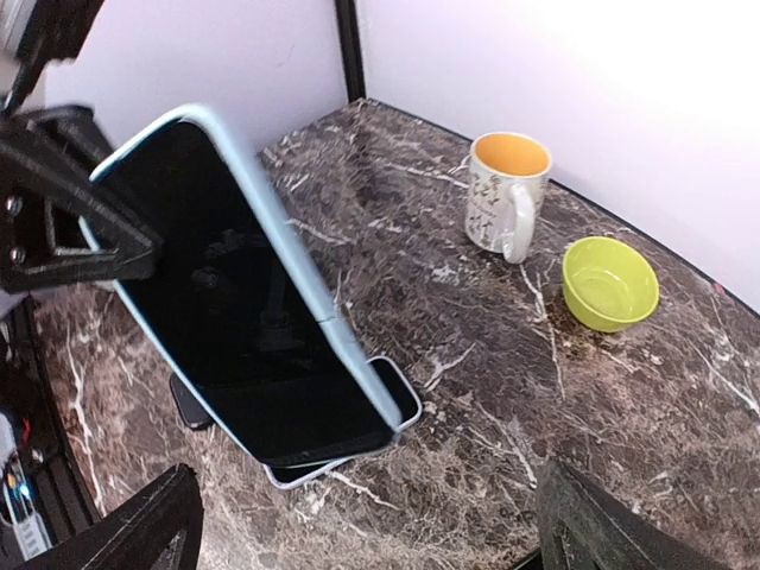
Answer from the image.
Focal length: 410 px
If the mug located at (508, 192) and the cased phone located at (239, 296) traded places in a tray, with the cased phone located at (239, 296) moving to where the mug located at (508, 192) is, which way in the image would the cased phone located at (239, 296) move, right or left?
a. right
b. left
a
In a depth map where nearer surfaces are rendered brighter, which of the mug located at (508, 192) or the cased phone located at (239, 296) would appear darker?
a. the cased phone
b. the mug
b
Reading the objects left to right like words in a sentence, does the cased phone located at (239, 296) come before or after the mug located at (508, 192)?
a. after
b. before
b
